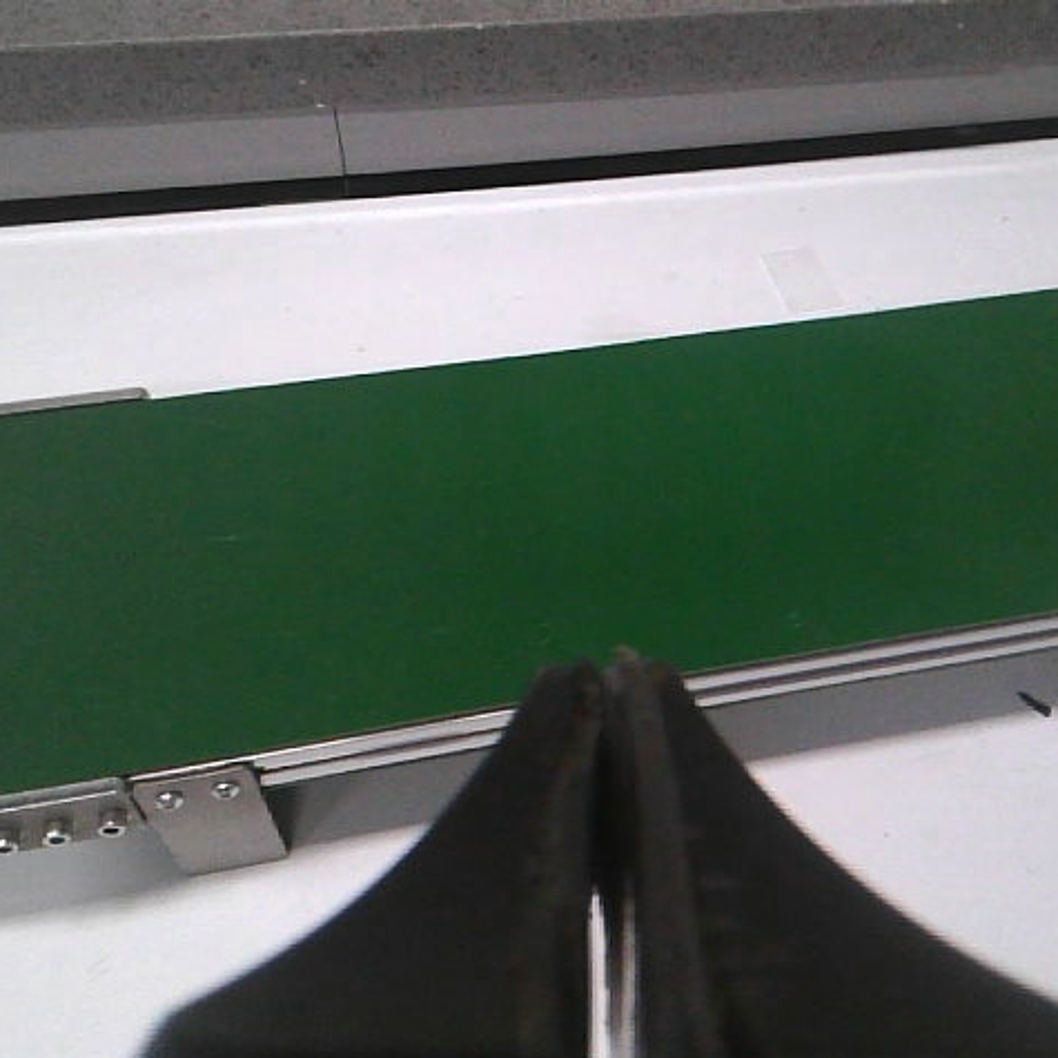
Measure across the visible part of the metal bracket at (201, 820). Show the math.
Physical size: about 3.5 cm
Opposite edges: (152, 828), (271, 811)
Size in the image = sqrt((271 - 152)^2 + (828 - 811)^2) = 120 px
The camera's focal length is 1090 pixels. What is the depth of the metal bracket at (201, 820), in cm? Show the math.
Distance = focal length * physical size / size in the image = 1090 * 3.5 / 120 = 31.8 cm
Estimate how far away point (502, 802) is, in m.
0.086
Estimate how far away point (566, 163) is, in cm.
60.6
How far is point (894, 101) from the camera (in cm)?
61.1
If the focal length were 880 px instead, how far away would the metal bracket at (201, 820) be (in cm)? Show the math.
Distance = focal length * physical size / size in the image = 880 * 3.5 / 120 = 25.7 cm
